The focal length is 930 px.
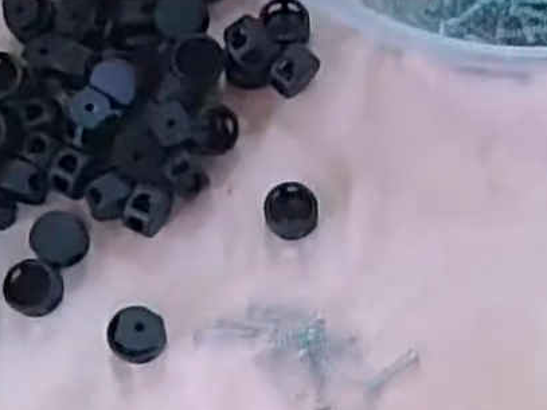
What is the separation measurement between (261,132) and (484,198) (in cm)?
7.6

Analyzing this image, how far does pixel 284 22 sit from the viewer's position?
0.318 metres

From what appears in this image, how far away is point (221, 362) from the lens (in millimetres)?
289

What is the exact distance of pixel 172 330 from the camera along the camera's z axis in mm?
294

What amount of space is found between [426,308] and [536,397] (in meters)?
0.043

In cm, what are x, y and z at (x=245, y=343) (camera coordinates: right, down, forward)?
(-0.9, 4.3, 29.0)

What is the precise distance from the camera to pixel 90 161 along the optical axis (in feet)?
0.972

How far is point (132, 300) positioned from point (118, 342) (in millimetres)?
20

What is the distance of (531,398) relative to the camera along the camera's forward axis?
28.2 centimetres

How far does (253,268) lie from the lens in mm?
298

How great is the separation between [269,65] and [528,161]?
3.52 inches

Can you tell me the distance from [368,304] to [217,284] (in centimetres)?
4.9

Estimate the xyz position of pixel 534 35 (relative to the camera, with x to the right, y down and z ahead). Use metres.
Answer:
(0.085, -0.055, 0.300)

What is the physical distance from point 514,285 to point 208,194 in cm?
10.2

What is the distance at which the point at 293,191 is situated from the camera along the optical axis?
29.6 cm

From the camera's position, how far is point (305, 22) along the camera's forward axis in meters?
0.318

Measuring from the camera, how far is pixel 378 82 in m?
0.312

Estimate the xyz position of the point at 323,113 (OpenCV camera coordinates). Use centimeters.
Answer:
(1.7, -3.1, 31.1)
